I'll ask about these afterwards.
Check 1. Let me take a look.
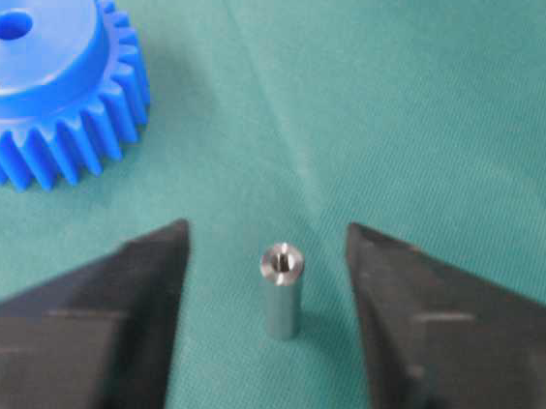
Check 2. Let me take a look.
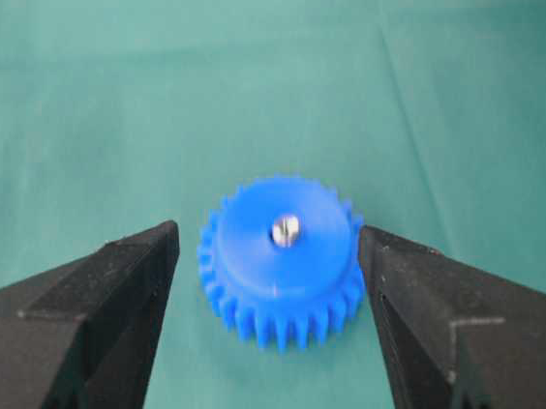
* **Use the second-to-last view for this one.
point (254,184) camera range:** 23.2 cm
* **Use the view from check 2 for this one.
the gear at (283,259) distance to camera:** 26.6 cm
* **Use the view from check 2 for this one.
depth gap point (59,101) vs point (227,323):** 8.1 cm
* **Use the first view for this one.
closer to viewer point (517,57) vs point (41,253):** Point (41,253)
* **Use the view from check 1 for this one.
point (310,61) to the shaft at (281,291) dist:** 12.4 cm
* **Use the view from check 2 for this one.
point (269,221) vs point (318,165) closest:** Point (269,221)
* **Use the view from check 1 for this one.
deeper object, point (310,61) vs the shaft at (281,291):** Point (310,61)
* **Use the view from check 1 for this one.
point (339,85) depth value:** 25.6 cm
